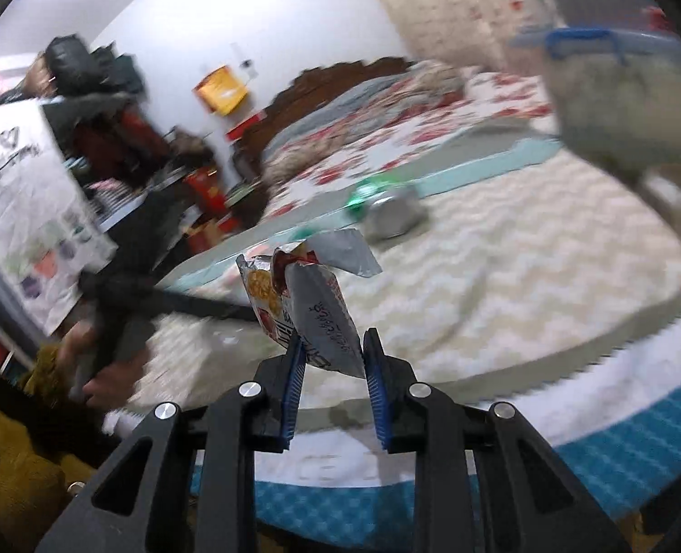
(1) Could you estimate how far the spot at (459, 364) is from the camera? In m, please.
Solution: Roughly 0.162 m.
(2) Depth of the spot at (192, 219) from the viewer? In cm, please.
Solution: Roughly 202.7 cm.
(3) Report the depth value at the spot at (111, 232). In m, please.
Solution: Roughly 1.189 m.
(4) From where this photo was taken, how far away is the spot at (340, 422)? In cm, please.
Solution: Roughly 17.0 cm.
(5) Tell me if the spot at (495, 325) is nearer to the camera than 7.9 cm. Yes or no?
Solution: No.
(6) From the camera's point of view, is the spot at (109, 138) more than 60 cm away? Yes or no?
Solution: Yes.
